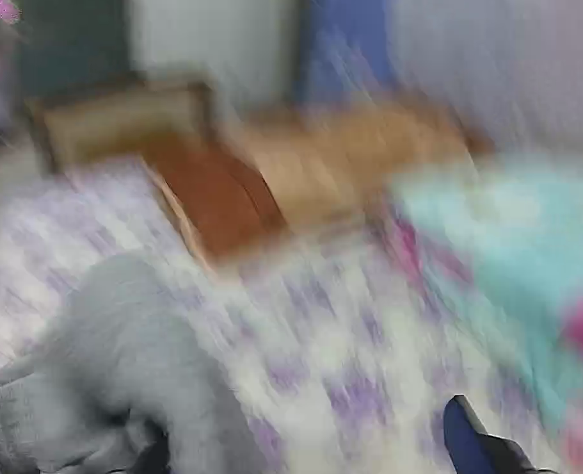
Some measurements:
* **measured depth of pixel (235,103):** 144.6 centimeters
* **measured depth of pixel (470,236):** 38.6 centimeters
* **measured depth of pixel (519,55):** 59.1 centimeters
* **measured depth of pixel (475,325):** 36.4 centimeters
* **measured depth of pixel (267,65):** 141.9 centimeters
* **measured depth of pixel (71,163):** 120.9 centimeters
